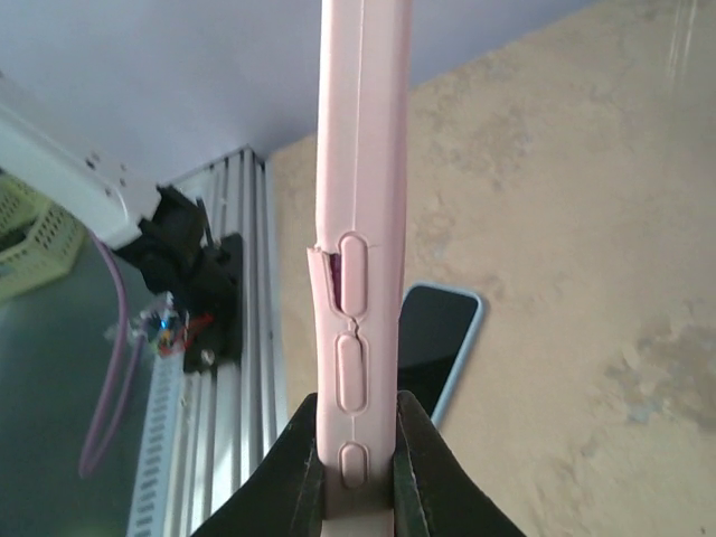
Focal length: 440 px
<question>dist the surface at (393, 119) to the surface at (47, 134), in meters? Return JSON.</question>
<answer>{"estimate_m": 0.405}</answer>
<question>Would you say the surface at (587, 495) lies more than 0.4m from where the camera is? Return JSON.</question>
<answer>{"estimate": false}</answer>
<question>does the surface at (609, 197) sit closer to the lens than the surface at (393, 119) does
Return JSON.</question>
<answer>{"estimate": false}</answer>
